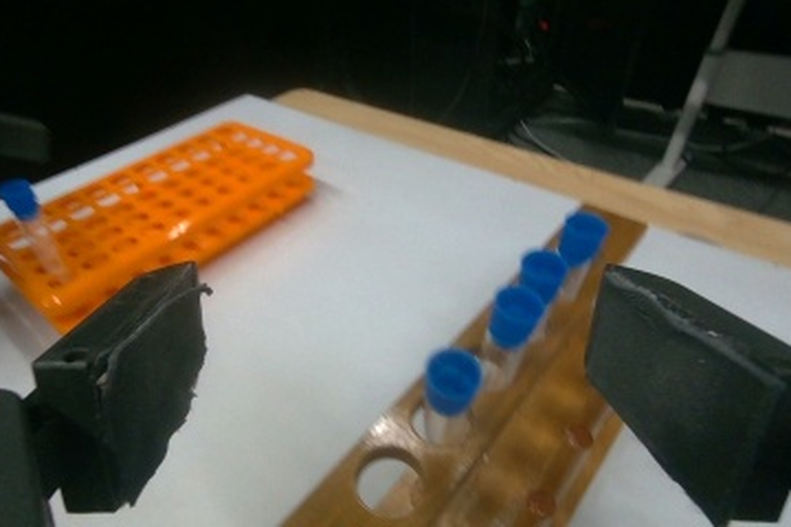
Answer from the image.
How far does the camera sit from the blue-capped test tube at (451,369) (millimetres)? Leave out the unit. 143
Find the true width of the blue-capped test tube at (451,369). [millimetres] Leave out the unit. 15
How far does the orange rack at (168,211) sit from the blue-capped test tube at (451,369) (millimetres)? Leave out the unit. 283
